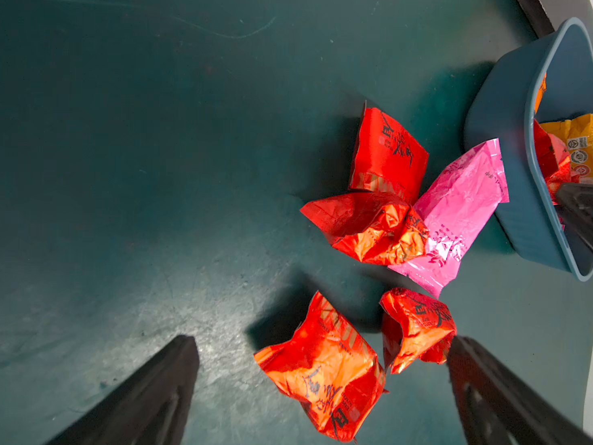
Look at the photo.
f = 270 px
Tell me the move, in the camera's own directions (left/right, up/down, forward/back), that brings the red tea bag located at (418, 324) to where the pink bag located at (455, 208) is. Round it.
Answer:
Right: 3 centimeters, then up: 7 centimeters, then forward: 2 centimeters
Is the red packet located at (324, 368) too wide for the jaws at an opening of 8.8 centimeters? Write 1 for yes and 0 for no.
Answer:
0
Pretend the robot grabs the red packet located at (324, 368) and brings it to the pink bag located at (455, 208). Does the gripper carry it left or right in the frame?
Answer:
Right
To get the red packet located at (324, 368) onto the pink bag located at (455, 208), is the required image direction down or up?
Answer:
Up
